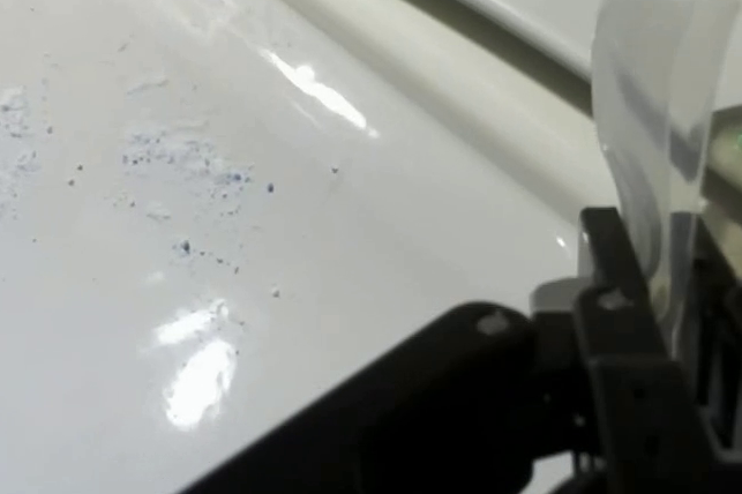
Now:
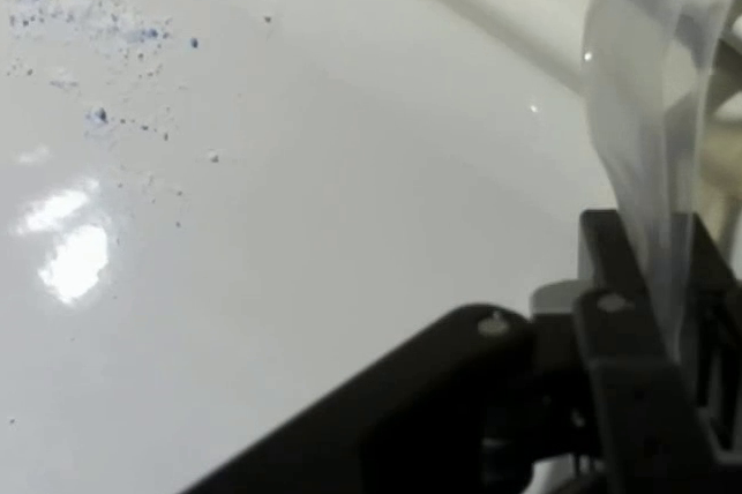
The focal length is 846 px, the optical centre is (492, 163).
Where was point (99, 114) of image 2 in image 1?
[184, 246]
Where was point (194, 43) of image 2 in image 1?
[270, 188]
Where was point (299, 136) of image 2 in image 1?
[353, 278]
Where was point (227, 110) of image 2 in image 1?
[293, 249]
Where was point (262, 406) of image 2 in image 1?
out of view
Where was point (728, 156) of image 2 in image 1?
out of view
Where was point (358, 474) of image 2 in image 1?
on the gripper
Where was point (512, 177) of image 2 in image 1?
hidden
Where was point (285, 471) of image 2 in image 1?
on the gripper
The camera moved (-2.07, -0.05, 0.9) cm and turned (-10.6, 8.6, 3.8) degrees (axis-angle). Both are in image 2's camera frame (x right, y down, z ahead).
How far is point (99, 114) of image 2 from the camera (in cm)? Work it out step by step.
In image 1: (184, 246)
Lens distortion: small
Corrected for the turn = (184, 246) rotated by (10.6, -8.6, -3.8) degrees = (33, 115)
Parallax in x = 33 − 99 = -66 px
Pixels from centre = 33 − 492 = -459 px
Depth = (focal length × move right − pixels from centre × move ahead) / parallax = (846 × (-2.07) − (-459) × 0.9) / (-66) = (-1751.22 − (-413.1)) / (-66) = -1338.12 / (-66) = 20.3 cm
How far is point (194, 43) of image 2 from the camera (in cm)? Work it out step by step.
In image 1: (270, 188)
Lens distortion: small
Corrected for the turn = (270, 188) rotated by (10.6, -8.6, -3.8) degrees = (121, 47)
Parallax in x = 121 − 194 = -73 px
Pixels from centre = 121 − 492 = -371 px
Depth = (focal length × move right − pixels from centre × move ahead) / parallax = (846 × (-2.07) − (-371) × 0.9) / (-73) = (-1751.22 − (-333.9)) / (-73) = -1417.32 / (-73) = 19.4 cm
